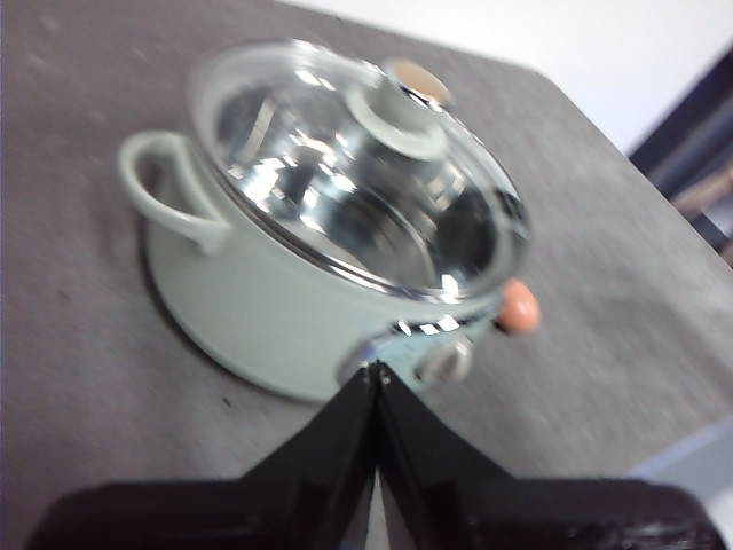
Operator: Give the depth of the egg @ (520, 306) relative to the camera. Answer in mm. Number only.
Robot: 500
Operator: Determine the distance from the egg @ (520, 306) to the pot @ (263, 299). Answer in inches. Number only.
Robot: 11.8
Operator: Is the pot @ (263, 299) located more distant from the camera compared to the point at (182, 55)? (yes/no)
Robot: No.
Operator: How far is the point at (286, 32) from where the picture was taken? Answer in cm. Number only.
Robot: 72.2
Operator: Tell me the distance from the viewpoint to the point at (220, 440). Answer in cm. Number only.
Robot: 31.6
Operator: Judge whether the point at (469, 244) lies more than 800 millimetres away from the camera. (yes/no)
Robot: No.
